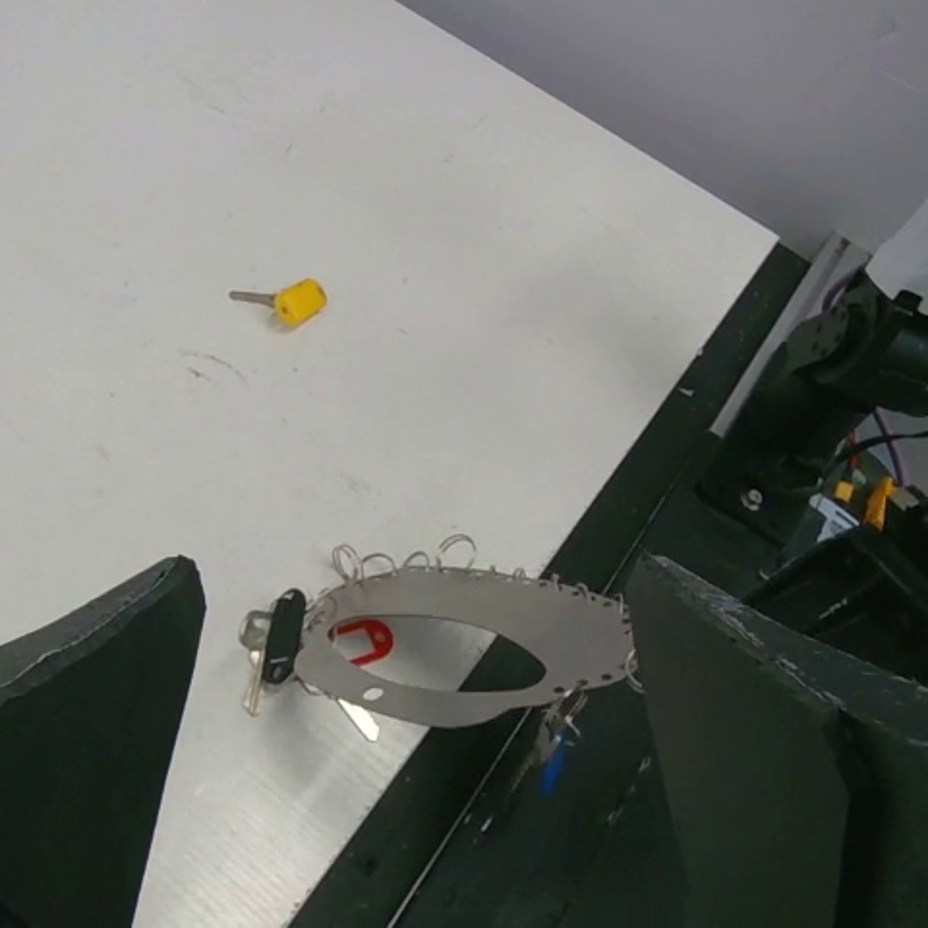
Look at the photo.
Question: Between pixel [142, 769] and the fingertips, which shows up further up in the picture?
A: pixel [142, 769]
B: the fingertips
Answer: B

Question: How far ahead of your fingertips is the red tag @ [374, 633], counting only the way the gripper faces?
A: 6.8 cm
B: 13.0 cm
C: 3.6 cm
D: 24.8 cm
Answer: B

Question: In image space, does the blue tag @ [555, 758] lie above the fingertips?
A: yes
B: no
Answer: B

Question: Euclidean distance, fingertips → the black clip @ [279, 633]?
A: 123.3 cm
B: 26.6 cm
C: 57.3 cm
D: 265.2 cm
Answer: B

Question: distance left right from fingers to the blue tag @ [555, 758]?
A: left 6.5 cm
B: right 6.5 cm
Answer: B

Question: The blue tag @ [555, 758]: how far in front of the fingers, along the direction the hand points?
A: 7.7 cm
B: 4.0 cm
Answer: A

